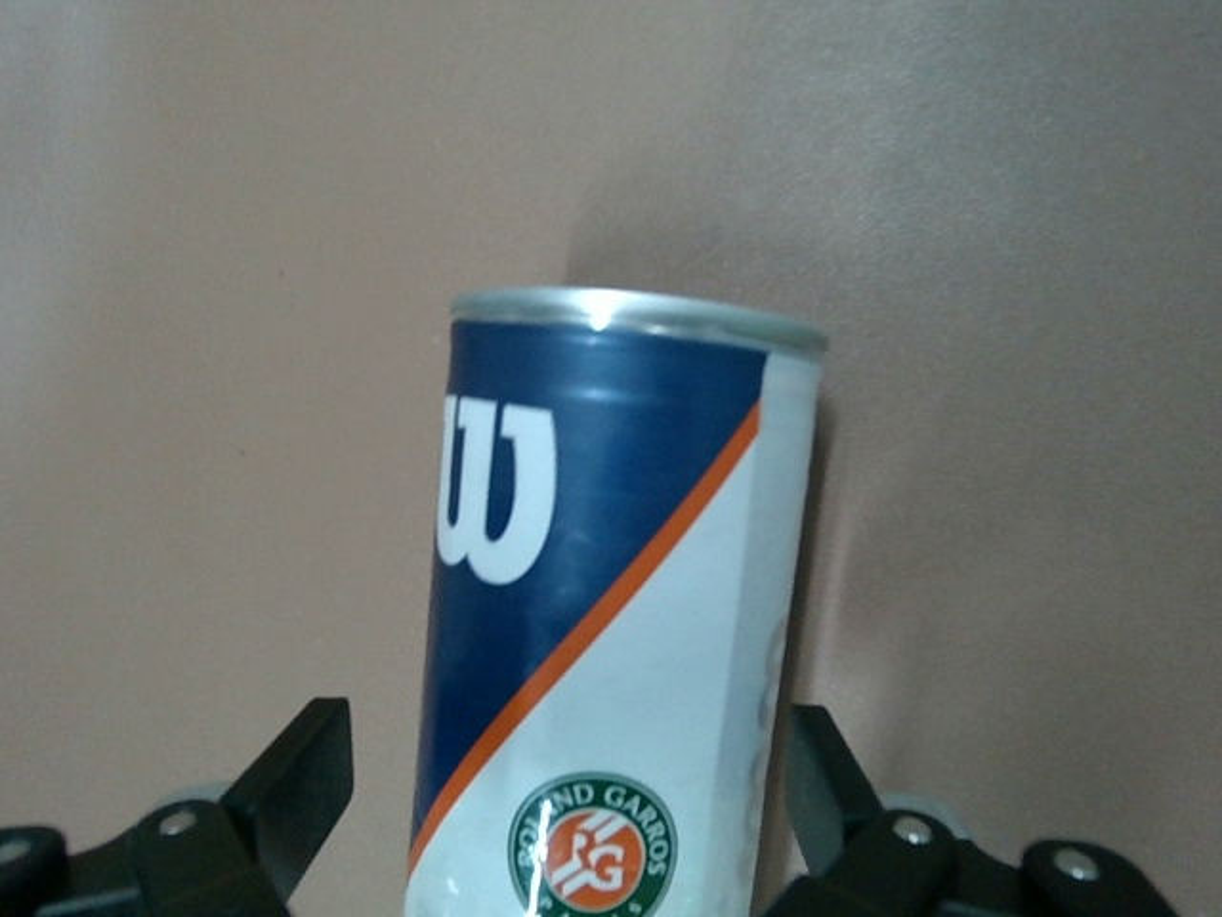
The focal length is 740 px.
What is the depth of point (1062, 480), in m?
0.162
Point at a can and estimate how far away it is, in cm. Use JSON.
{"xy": [631, 430], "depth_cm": 11.7}
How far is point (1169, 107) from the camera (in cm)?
15.4
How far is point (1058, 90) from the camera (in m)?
0.160
